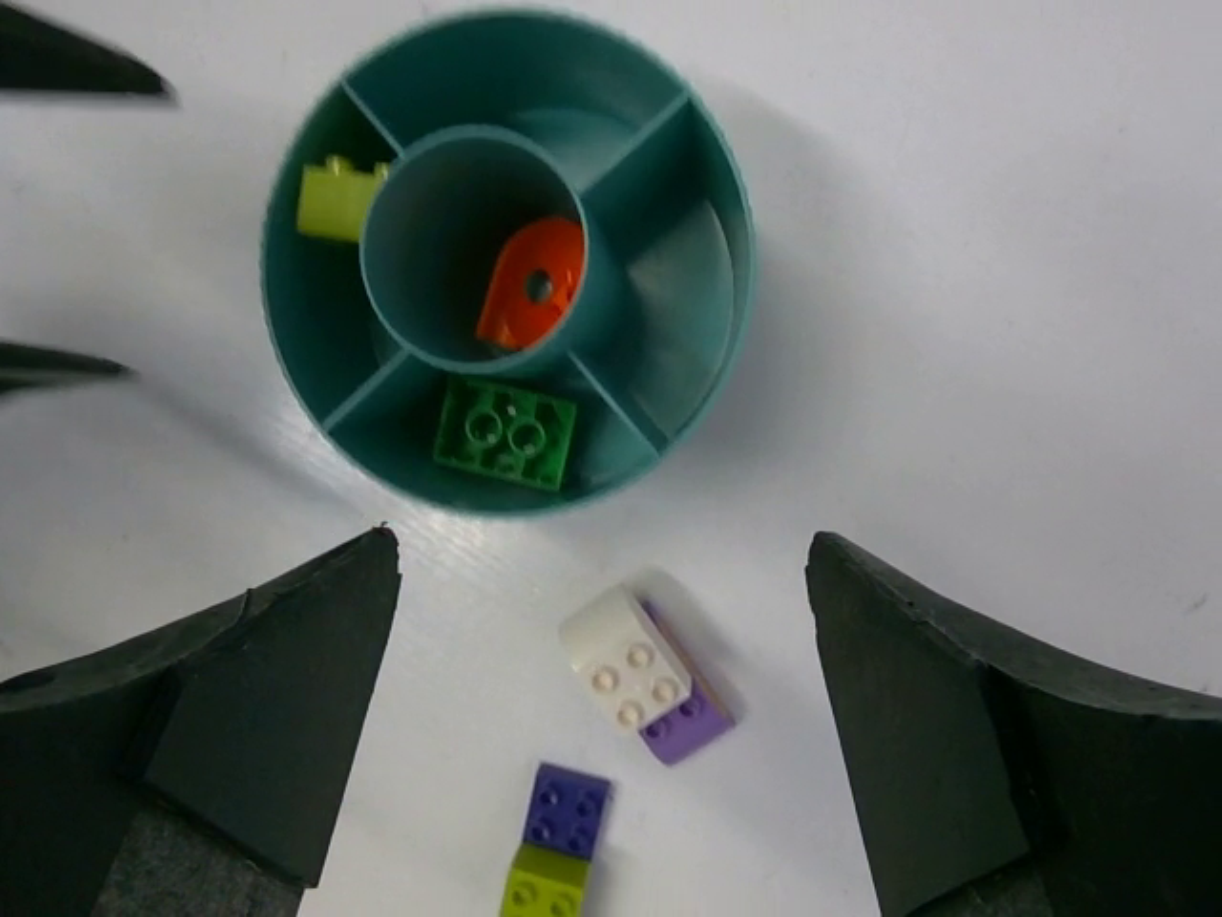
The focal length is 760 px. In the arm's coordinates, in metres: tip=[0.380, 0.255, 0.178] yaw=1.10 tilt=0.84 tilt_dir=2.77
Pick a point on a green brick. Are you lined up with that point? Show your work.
Green brick: pixel (499, 430)
Spot straight below the gripper: (661, 484)
Offset right in the image ≈ -0.054 m
Offset up in the image ≈ 0.022 m
Image right, in the arm's axes = (cos(yaw), sin(yaw)) = (cos(1.10), sin(1.10)) = (0.454, 0.891)
Image up, in the arm's axes = (-sin(yaw), cos(yaw)) = (-0.891, 0.454)
Move = offset right × image right + offset up × image up = -0.054 × (0.454, 0.891) + 0.022 × (-0.891, 0.454) = (-0.044, -0.038) m
Target = tip + move = (0.380, 0.255) + (-0.044, -0.038) = (0.336, 0.217) m
Length of the move = √((-0.044)² + (-0.038)²) = 0.058 m
Lined up (within 0.02 m)? 0.058 ≥ 0.02, so no
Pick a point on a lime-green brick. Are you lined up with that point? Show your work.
Lime-green brick: pixel (545, 887)
Spot straight below the gripper: (661, 484)
Offset right in the image ≈ -0.044 m
Offset up in the image ≈ -0.160 m
Image right, in the arm's axes = (cos(yaw), sin(yaw)) = (cos(1.10), sin(1.10)) = (0.454, 0.891)
Image up, in the arm's axes = (-sin(yaw), cos(yaw)) = (-0.891, 0.454)
Move = offset right × image right + offset up × image up = -0.044 × (0.454, 0.891) + (-0.160) × (-0.891, 0.454) = (0.123, -0.112) m
Target = tip + move = (0.380, 0.255) + (0.123, -0.112) = (0.503, 0.143) m
Length of the move = √(0.123² + (-0.112)²) = 0.166 m
Lined up (within 0.02 m)? 0.166 ≥ 0.02, so no
